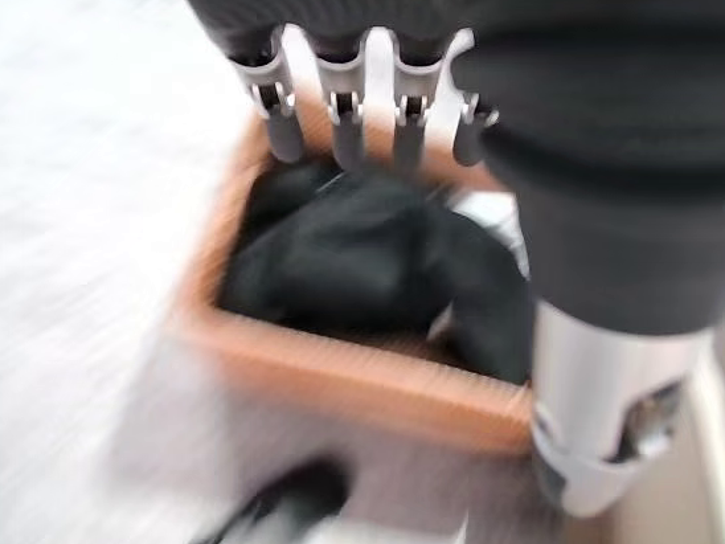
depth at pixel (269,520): 42.9cm.
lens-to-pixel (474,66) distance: 6.3cm.
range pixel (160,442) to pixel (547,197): 53.5cm.
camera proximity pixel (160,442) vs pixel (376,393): Pixel (376,393).
